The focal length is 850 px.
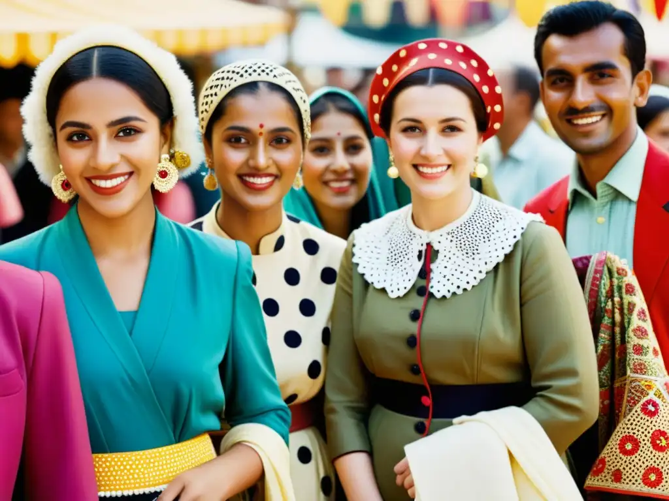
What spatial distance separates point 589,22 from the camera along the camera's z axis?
119 inches

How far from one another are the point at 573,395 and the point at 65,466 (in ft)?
4.35

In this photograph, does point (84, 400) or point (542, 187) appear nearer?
point (84, 400)

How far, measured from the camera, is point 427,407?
249 centimetres

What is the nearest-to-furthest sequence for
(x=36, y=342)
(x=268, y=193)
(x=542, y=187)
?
(x=36, y=342) < (x=268, y=193) < (x=542, y=187)

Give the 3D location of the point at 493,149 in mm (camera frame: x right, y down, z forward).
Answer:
(1110, -704, 5941)

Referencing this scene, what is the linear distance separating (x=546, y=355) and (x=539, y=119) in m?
5.52

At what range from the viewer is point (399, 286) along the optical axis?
2.57 meters

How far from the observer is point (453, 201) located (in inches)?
101

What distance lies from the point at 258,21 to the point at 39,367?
190 inches

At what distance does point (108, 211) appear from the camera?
7.06ft

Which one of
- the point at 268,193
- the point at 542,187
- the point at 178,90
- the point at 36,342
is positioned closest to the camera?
the point at 36,342

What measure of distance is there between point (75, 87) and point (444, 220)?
114 cm

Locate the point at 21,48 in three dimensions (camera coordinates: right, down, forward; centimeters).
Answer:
(-186, -120, 506)

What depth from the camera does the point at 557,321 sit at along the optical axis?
233 centimetres

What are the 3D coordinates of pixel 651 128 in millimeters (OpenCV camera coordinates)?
(1484, -571, 3994)

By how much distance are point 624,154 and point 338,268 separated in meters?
1.12

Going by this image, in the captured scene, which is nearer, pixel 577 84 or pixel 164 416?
pixel 164 416

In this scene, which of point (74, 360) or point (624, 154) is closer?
point (74, 360)

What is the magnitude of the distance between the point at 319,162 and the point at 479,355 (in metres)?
1.33

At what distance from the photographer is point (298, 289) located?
284 cm

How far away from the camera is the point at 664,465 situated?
2.50 metres

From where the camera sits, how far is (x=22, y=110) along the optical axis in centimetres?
222
